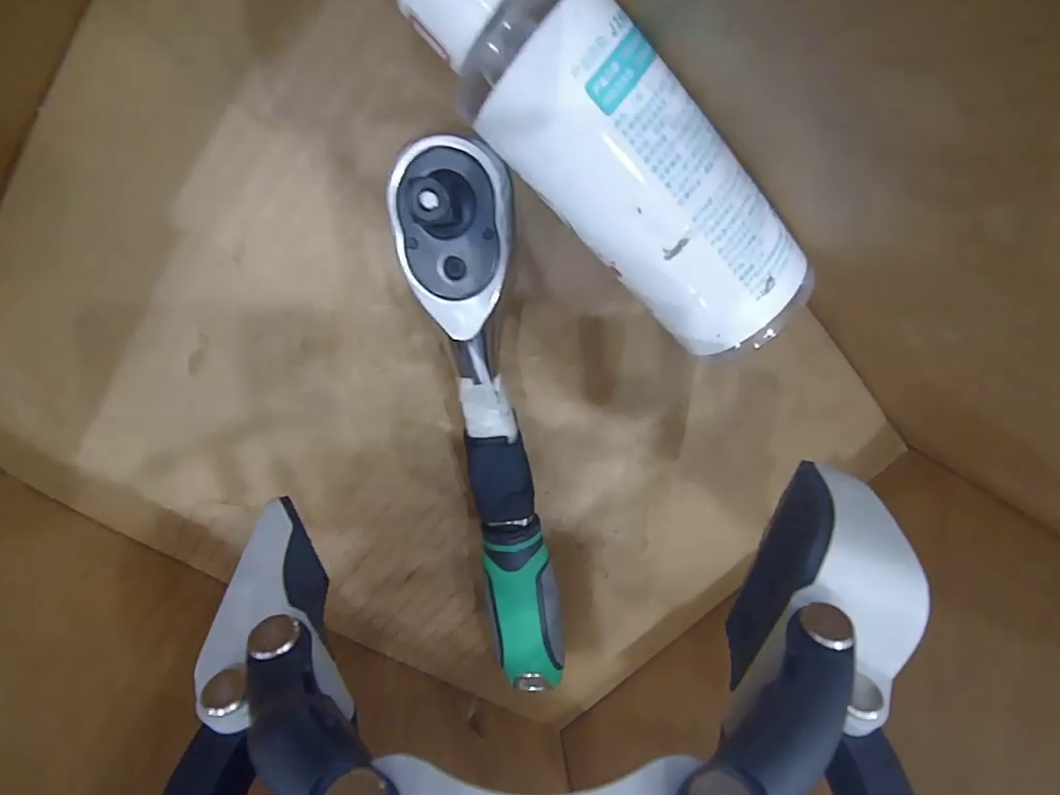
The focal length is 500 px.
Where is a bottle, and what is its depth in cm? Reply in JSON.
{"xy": [564, 85], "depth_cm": 9.5}
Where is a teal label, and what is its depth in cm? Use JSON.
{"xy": [628, 63], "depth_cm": 9.7}
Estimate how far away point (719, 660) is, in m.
0.22
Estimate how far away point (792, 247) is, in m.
0.12
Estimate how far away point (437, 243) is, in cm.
12.3
